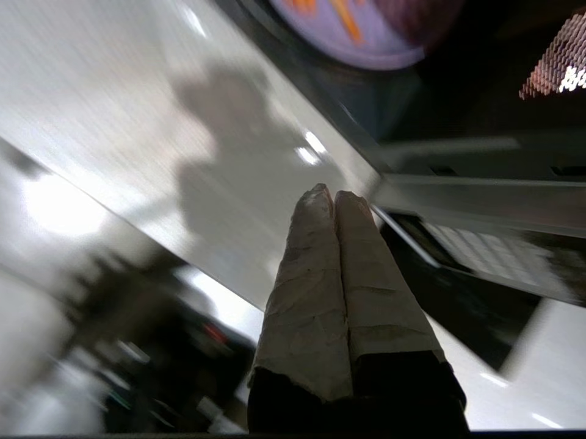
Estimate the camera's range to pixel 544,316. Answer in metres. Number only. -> 0.561
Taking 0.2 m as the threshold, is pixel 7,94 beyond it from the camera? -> Yep
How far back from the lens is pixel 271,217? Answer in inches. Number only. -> 14.6
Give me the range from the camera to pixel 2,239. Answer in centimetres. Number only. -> 99.5
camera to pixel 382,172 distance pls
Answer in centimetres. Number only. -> 39.1
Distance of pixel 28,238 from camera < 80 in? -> Yep
